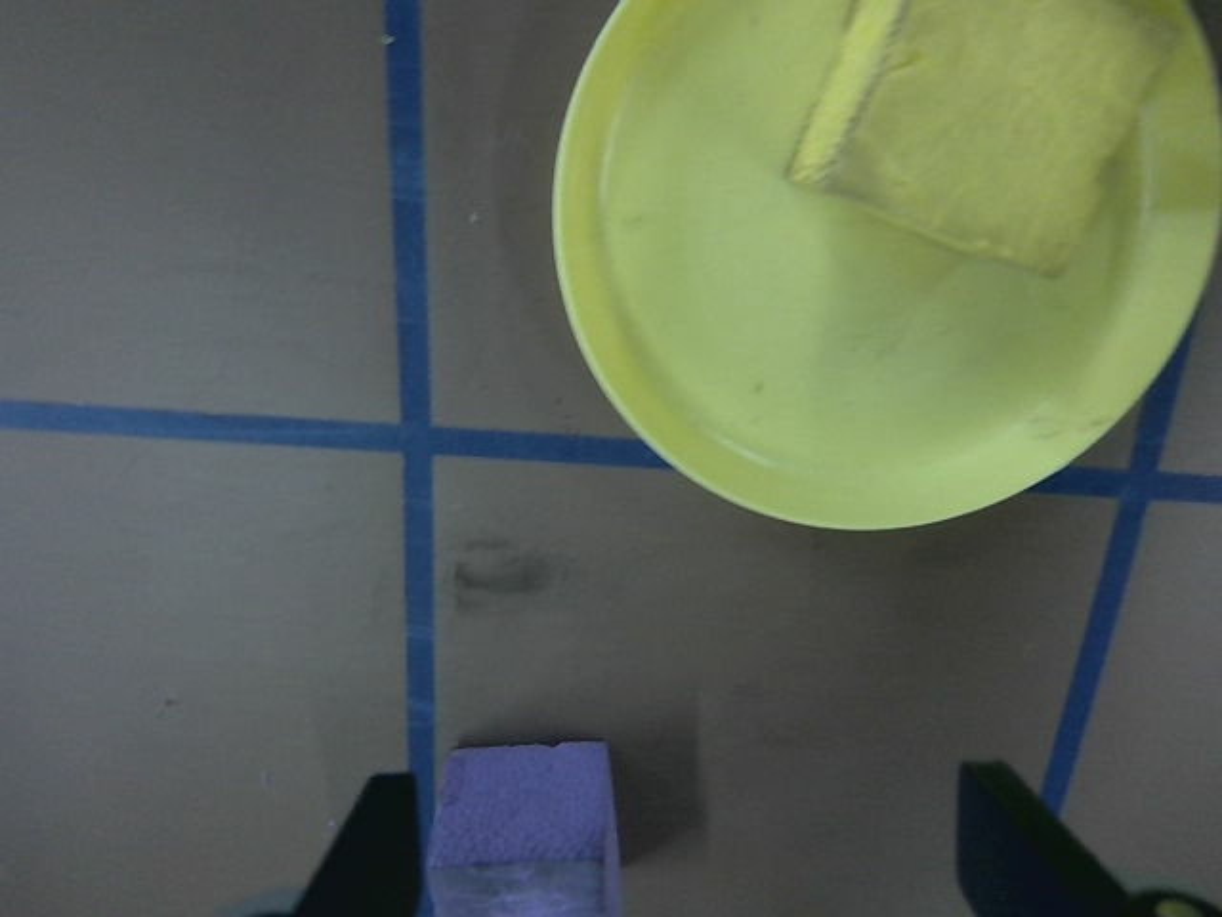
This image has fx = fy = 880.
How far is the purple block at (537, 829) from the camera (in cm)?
28.4
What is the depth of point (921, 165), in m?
0.20
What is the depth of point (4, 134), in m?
0.26
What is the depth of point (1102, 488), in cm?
28.9
